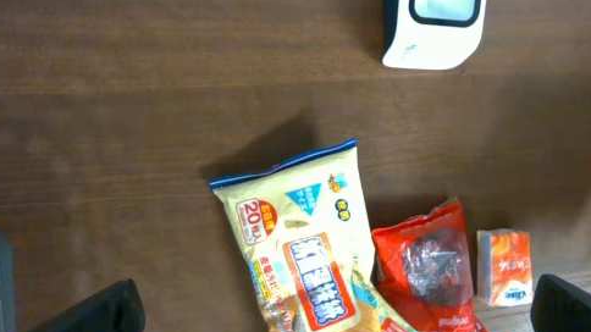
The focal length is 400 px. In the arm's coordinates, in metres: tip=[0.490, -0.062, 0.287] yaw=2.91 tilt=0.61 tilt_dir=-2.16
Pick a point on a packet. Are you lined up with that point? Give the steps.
Packet: at (294, 205)
Spot straight below the gripper: (266, 230)
Offset right in the picture ~ 0.024 m
Offset up in the picture ~ 0.022 m
Picture right, in the arm's axes = (cos(yaw), sin(yaw)) = (cos(2.91), sin(2.91)) = (-0.973, 0.230)
Picture up, in the arm's axes = (-sin(yaw), cos(yaw)) = (-0.230, -0.973)
Move = offset right * picture right + offset up * picture up = 0.024 * (-0.973, 0.230) + 0.022 * (-0.230, -0.973) = (-0.028, -0.016) m
Goal = tip + move = (0.490, -0.062) + (-0.028, -0.016) = (0.462, -0.078) m
Length of the move = sqrt((-0.028)**2 + (-0.016)**2) = 0.032 m
Lined up (within 0.02 m)? 0.032 >= 0.02, so no
